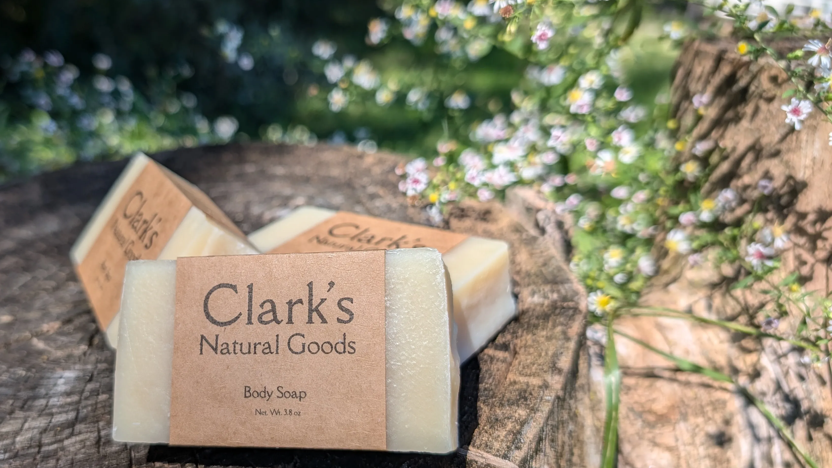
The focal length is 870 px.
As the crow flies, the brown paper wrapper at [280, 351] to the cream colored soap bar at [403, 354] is 33 millimetres.
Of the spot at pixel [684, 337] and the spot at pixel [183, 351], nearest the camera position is the spot at pixel [183, 351].
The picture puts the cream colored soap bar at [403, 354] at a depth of 225 millimetres.
